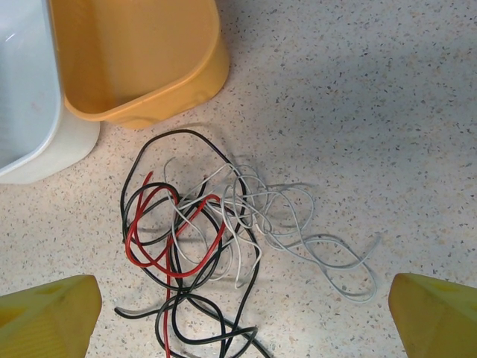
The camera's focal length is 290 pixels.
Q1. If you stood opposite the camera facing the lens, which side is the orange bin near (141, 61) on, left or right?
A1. Right

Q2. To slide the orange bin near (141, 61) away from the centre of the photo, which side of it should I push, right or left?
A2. Right

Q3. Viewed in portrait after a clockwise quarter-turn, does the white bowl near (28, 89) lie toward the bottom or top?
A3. Top

